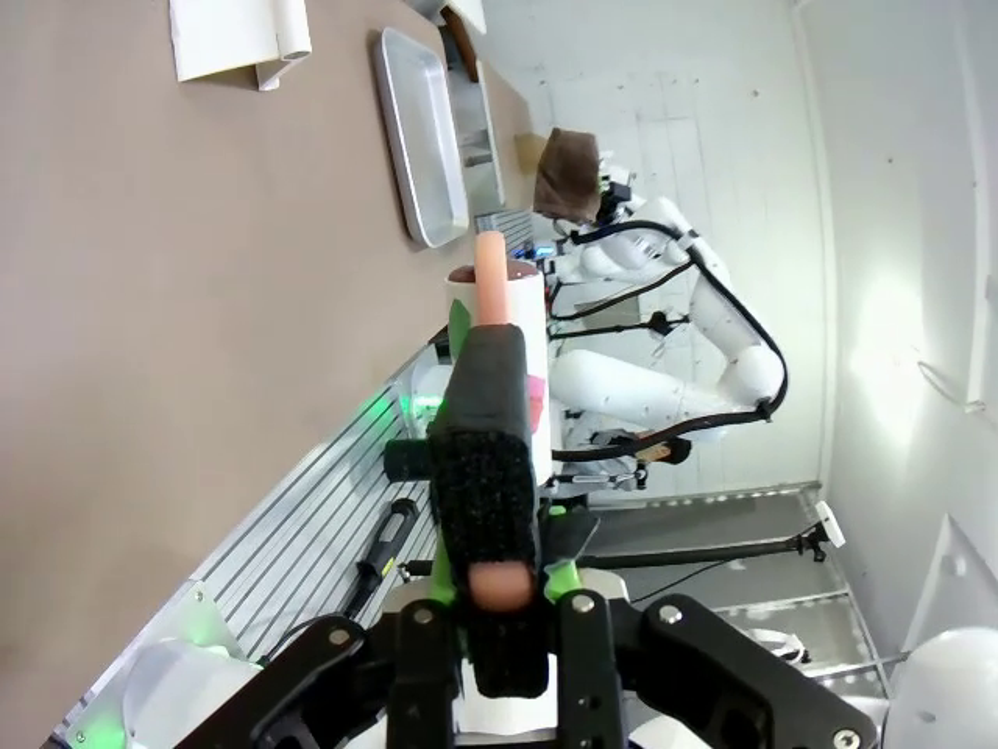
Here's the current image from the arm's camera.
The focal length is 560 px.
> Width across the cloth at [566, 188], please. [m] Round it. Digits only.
0.10
